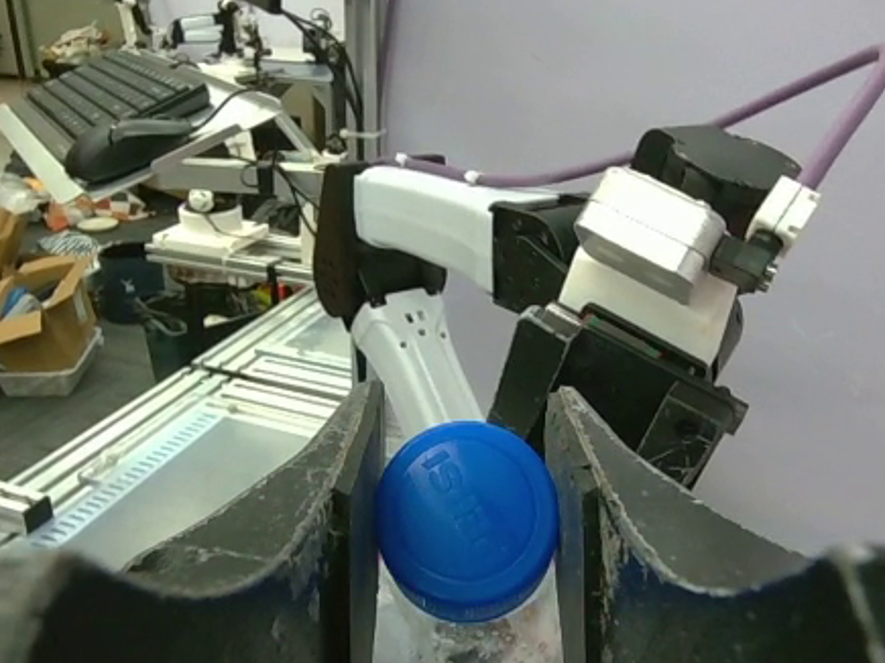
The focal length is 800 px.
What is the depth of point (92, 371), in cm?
271.9
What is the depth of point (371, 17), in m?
0.760
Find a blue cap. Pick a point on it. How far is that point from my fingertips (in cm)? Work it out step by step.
Where the fingertips would meet: at (467, 402), depth: about 14.9 cm
Blue cap: at (466, 493), depth: about 12.6 cm
Forward = object depth - fingertip depth = 12.6 - 14.9 = -2.3 cm
Right of the fingertips: about 0.0 cm
Down from the fingertips: about 1.2 cm
Total distance = sqrt(forward^2 + right^2 + down^2) = sqrt((-2.3)^2 + 0.0^2 + 1.2^2) = 2.6 cm
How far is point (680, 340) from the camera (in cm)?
28.0
